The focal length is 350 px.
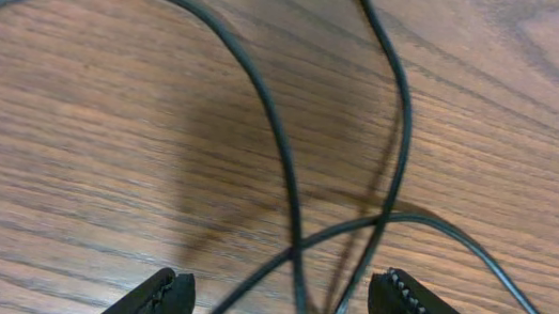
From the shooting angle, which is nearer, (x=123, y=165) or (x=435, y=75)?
(x=123, y=165)

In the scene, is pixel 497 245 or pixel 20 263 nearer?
pixel 20 263

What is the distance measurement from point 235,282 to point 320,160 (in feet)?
0.222

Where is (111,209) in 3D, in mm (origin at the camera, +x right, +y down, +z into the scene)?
(-71, 23, 147)

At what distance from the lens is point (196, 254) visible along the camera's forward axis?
0.151 m

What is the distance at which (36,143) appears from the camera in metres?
0.145

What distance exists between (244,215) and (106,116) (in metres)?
0.074

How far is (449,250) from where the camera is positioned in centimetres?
17.2

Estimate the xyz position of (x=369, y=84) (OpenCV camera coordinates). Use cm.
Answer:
(4.5, -3.6, 17.4)

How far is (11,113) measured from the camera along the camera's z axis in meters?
0.144

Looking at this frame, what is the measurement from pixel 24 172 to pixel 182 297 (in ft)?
0.364

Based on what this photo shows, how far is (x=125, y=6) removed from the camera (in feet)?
0.515

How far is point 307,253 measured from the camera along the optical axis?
6.28 inches

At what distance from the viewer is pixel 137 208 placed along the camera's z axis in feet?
0.488

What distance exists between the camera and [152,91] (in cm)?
15.5

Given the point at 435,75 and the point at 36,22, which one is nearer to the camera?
the point at 36,22

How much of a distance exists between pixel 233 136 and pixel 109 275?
0.259ft

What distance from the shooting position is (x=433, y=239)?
0.171 metres

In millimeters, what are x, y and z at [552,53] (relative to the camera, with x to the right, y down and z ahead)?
(155, -59, 196)

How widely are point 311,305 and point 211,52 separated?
0.125m

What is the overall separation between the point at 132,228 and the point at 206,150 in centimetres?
4.6
